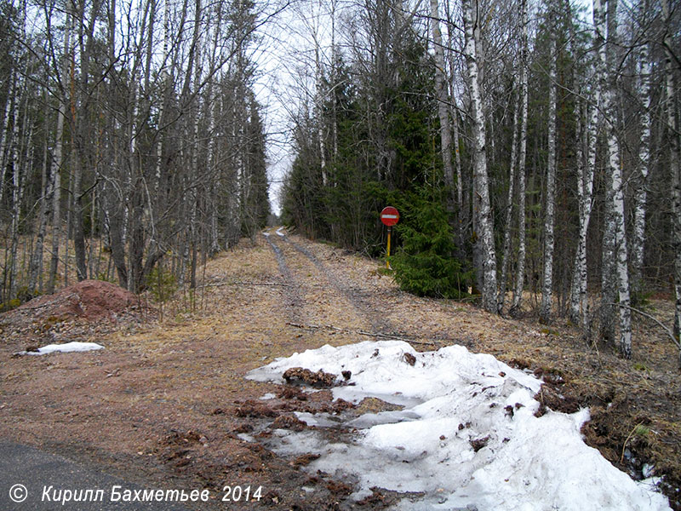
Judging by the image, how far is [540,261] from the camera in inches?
635

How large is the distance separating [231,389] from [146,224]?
680 cm

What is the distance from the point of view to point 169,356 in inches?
281

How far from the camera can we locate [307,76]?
26984 millimetres

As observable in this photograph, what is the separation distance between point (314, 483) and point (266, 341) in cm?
523

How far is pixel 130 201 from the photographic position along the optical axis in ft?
35.2

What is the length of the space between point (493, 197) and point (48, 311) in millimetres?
12517

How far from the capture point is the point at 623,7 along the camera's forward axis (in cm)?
912

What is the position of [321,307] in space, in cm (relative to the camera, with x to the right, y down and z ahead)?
(-50, 135, 1165)

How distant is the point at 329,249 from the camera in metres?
26.4

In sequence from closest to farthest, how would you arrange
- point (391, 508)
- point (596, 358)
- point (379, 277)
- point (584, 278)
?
1. point (391, 508)
2. point (596, 358)
3. point (584, 278)
4. point (379, 277)

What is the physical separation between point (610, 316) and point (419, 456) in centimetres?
707

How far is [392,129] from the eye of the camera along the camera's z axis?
64.2 feet

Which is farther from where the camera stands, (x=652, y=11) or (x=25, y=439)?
(x=652, y=11)

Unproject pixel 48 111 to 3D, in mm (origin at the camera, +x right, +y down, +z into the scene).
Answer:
(-9375, -4599, 14195)

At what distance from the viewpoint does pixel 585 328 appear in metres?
9.20

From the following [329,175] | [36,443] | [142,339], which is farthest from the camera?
[329,175]

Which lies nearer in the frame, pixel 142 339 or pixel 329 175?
pixel 142 339

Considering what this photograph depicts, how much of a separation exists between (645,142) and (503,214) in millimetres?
5397

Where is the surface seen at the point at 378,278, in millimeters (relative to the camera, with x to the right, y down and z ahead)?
(1416, 843, 16547)

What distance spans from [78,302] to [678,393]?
10.2m

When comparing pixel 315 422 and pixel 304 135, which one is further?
pixel 304 135

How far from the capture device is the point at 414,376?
5555 mm
